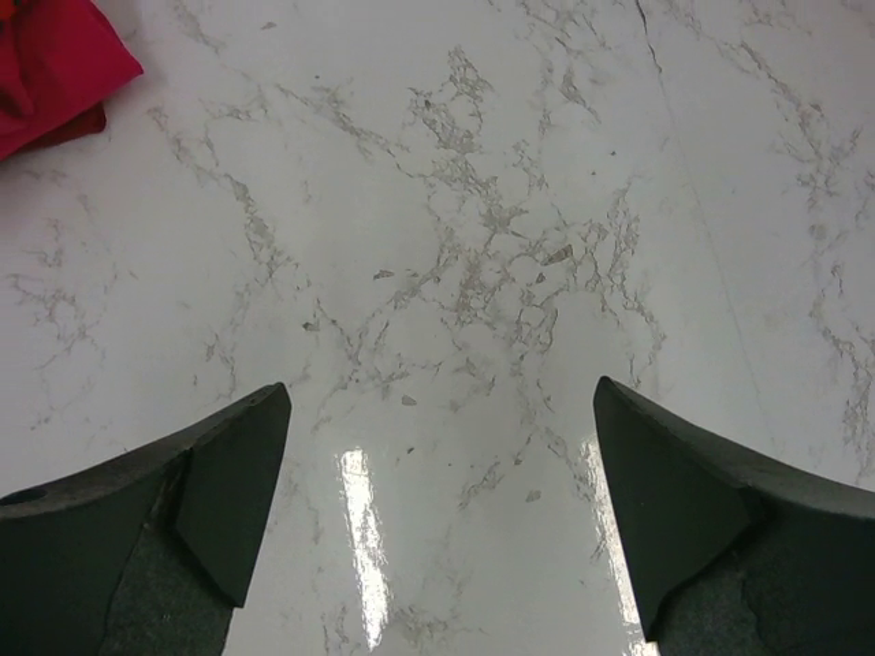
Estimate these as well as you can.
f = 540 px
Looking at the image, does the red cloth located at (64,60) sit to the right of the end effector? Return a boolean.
false
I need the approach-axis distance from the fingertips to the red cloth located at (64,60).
roughly 28.4 cm
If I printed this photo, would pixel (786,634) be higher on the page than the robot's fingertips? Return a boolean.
false
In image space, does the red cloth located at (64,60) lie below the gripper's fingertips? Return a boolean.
false
